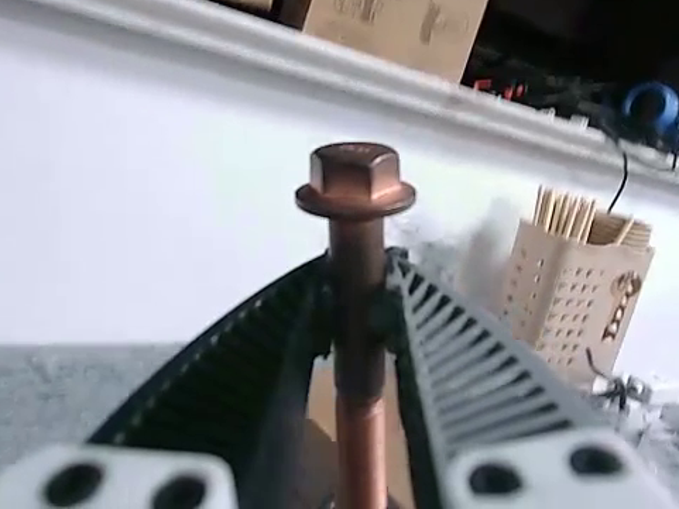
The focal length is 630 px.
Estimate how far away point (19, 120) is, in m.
0.415
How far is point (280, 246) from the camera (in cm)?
55.1
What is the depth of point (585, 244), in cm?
62.4
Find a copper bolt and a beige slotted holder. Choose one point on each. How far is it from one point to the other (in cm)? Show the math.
Copper bolt: pixel (356, 188), depth ≈ 11.2 cm
Beige slotted holder: pixel (566, 301), depth ≈ 63.2 cm
Difference across the image ≈ 23.0 cm
Depth difference = 63.2 - 11.2 = 52.0 cm
Straight-line distance = √(difference across the image² + depth difference²) = √(23.0² + 52.0²) = 56.9 cm
